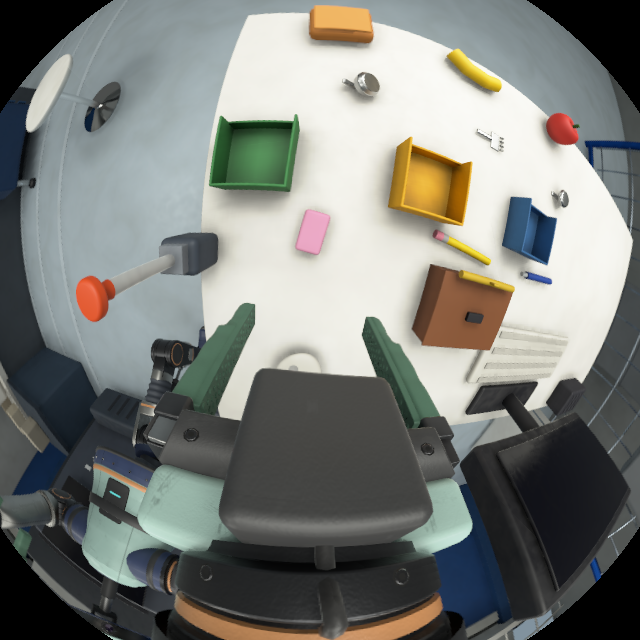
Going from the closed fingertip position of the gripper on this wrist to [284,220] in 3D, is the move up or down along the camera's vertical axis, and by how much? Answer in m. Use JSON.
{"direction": "up", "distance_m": 0.141}

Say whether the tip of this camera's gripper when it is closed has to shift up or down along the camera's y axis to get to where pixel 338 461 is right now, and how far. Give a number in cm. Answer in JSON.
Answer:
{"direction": "down", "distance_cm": 2.2}

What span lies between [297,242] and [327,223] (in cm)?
4.9

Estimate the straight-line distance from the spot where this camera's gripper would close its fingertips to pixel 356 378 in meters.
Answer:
0.12

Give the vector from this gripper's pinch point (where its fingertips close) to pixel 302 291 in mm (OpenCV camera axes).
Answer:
(-20, -44, 182)

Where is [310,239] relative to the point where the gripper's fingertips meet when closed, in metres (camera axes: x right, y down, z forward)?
(-0.006, -0.110, 0.131)

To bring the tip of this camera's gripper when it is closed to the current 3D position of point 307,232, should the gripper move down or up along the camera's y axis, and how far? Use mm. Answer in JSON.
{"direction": "up", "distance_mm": 118}

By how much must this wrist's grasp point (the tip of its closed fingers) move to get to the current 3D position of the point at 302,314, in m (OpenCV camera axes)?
(-0.021, -0.009, 0.199)

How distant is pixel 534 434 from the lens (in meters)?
0.31

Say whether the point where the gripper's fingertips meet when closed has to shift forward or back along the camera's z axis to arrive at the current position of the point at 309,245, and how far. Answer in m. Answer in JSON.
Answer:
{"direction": "forward", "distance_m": 0.135}

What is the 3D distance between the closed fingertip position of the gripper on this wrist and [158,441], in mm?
130

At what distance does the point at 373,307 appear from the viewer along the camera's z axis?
1.200 feet

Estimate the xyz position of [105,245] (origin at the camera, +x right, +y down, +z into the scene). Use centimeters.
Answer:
(-133.5, -46.4, 93.0)

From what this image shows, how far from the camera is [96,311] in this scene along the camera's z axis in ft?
0.37

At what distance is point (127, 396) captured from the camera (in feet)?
4.48

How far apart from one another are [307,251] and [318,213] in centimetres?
5.5

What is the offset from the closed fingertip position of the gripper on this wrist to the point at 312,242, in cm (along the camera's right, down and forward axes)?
(-0.3, -10.6, 13.3)

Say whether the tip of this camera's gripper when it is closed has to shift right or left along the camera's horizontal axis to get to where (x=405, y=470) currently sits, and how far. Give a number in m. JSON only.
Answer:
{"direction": "right", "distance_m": 0.021}

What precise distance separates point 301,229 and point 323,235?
31mm

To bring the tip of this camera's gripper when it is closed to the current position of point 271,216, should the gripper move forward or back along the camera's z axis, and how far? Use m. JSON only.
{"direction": "forward", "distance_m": 0.131}
